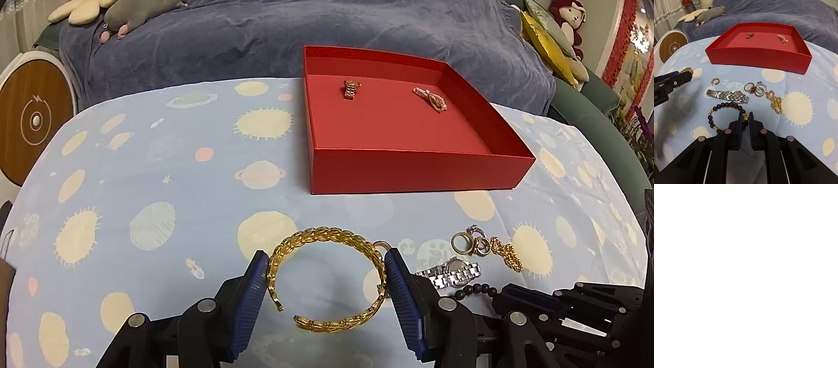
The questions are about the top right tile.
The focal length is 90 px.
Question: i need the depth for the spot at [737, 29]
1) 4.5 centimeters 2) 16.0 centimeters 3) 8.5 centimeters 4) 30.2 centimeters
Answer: 4

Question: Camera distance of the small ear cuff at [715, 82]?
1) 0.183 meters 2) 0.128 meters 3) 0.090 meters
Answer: 1

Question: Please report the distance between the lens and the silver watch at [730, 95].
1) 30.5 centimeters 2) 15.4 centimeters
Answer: 2

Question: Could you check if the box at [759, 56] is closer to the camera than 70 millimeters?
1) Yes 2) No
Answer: 2

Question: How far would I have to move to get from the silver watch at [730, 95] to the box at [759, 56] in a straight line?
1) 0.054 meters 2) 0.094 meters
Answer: 2

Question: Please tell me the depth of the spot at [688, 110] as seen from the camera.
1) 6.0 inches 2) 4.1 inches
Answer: 1

